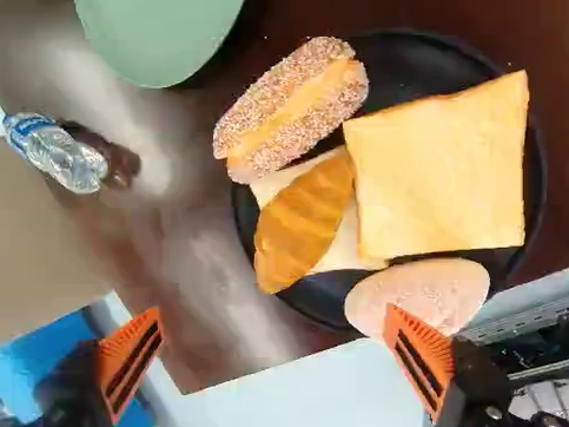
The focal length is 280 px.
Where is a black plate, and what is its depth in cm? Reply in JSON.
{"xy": [391, 67], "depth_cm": 20.8}
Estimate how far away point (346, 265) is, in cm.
25.6
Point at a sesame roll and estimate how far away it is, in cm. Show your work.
Pixel: (290, 109)
Edge pixels: (226, 160), (354, 57)
Span in pixels = √((354 − 226)² + (160 − 57)²) = 164 px
Real span ≈ 11.9 cm
Distance = focal length × real span / span in pixels = 280 × 11.9 / 164 = 20.3 cm
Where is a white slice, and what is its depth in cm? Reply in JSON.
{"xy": [343, 244], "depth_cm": 25.0}
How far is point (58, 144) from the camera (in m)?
0.365
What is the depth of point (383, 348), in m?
1.054
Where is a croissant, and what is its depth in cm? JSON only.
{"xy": [302, 219], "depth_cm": 22.0}
